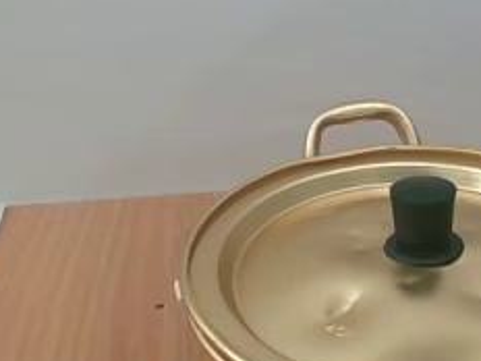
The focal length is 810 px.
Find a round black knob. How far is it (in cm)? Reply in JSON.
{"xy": [426, 243], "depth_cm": 27.6}
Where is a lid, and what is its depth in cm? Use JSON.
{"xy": [397, 281], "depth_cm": 27.0}
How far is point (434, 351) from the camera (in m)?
0.244
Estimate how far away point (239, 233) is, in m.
0.311
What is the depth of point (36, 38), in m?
0.443
